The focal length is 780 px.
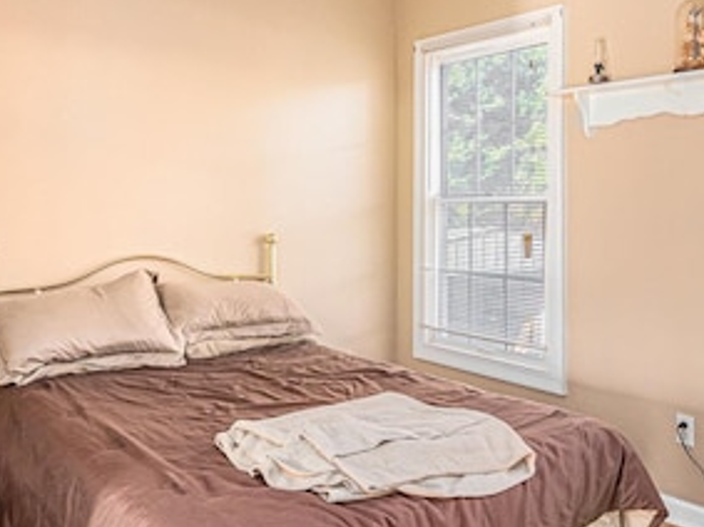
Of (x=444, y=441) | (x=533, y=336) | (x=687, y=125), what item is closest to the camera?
(x=444, y=441)

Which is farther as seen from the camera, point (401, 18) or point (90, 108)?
point (401, 18)

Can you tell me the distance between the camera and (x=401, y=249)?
4.36m

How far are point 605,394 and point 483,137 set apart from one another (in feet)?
4.55

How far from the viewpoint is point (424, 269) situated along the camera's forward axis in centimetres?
425

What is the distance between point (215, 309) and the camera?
3.29 metres

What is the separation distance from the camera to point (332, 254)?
4.15 metres

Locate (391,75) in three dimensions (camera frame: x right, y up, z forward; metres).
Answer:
(0.23, 1.07, 4.32)

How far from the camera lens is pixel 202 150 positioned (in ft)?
12.0

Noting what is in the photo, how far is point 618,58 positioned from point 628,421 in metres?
1.52

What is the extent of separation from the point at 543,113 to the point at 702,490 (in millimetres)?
1724

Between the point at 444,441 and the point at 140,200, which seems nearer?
the point at 444,441

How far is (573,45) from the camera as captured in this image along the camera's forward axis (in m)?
3.39

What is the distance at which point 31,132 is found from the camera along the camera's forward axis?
3.17 metres

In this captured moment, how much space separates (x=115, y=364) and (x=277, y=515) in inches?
55.7

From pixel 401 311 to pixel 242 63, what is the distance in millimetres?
1628

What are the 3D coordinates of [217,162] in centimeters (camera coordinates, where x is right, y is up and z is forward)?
(-64, 49, 370)

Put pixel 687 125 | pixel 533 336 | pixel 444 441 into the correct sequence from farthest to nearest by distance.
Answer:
pixel 533 336 > pixel 687 125 > pixel 444 441

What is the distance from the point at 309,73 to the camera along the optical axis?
3983 millimetres

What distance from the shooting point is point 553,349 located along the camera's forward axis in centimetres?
357

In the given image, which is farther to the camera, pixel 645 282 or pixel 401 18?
pixel 401 18

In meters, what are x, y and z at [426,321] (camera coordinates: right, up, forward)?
(0.41, -0.30, 4.26)

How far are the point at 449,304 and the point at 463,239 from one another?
1.20 feet
